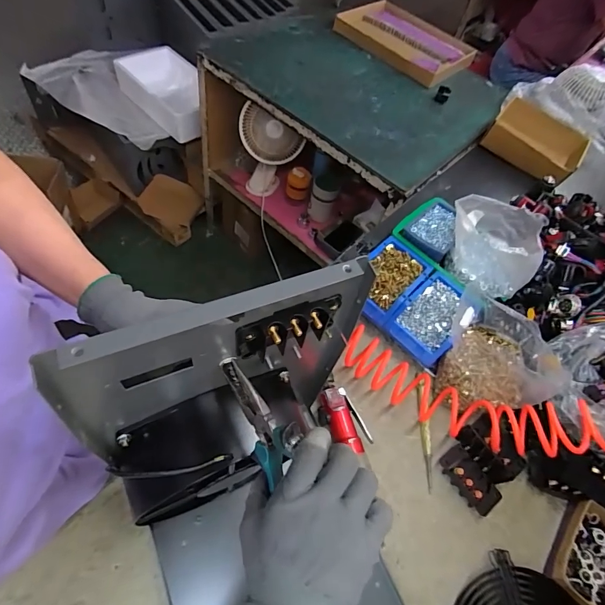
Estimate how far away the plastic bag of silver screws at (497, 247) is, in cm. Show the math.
Edges: (494, 199), (494, 298)
Physical size ≈ 18.6 cm
Size in the image = 298 - 199 = 99 px
Focal length ≈ 380 px
Distance = focal length × physical size / size in the image = 380 × 18.6 / 99 = 71.4 cm
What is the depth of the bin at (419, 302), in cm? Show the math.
Edges: (368, 253), (454, 316)
Physical size ≈ 20.0 cm
Size in the image = √((454 - 368)² + (316 - 253)²) = 107 px
Distance = focal length × physical size / size in the image = 380 × 20.0 / 107 = 71.0 cm
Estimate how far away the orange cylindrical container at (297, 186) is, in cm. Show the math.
Edges: (298, 166), (298, 201)
Physical size ≈ 12.4 cm
Size in the image = 201 - 166 = 35 px
Distance = focal length × physical size / size in the image = 380 × 12.4 / 35 = 134.6 cm
